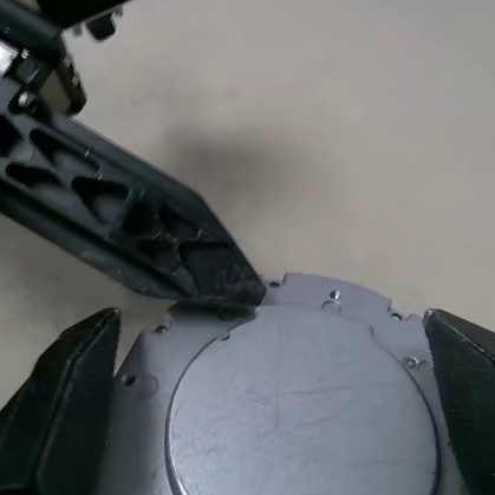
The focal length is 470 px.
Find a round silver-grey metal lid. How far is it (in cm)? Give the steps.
Pixel: (295, 416)
Endpoints: (167, 422), (433, 424)
Size in pixels = √((433 − 167)² + (424 − 422)²) = 266 px
Real size ≈ 5.1 cm
Distance = focal length × real size / size in pixels = 470 × 5.1 / 266 = 9.0 cm
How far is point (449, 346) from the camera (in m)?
0.091
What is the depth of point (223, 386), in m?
0.094
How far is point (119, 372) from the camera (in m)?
0.100
